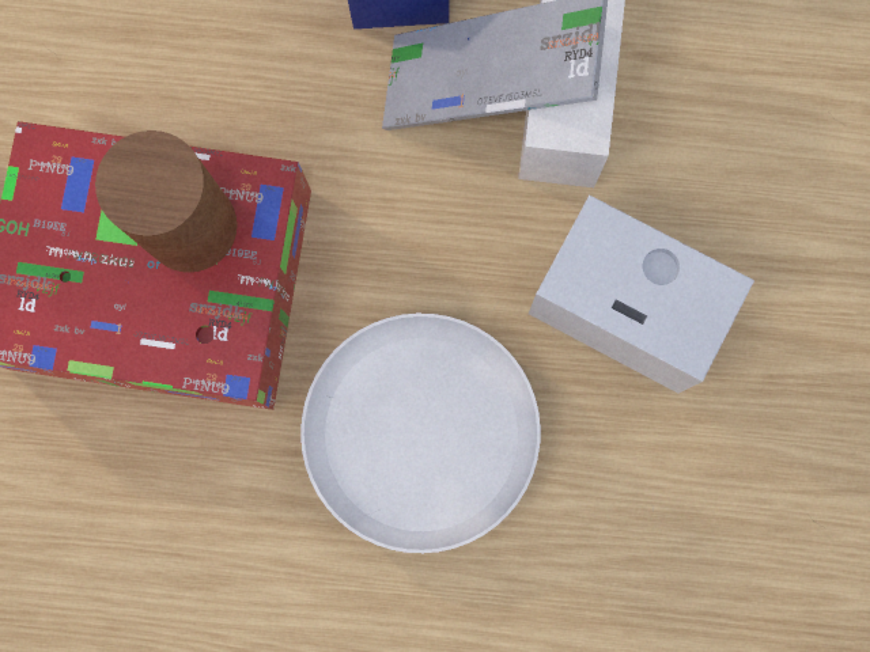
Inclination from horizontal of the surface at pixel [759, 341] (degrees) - 0°
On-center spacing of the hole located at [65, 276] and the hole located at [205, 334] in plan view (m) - 0.062 m
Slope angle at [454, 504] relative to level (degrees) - 0°
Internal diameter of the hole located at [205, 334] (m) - 0.007 m
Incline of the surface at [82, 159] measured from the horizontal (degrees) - 0°
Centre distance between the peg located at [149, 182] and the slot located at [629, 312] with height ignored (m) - 0.180 m
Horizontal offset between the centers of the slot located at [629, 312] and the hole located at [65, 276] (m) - 0.227 m
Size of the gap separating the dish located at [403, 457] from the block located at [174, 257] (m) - 0.015 m
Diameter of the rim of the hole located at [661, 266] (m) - 0.015 m
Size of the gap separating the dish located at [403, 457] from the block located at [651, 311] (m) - 0.020 m
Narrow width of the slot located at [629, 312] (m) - 0.004 m
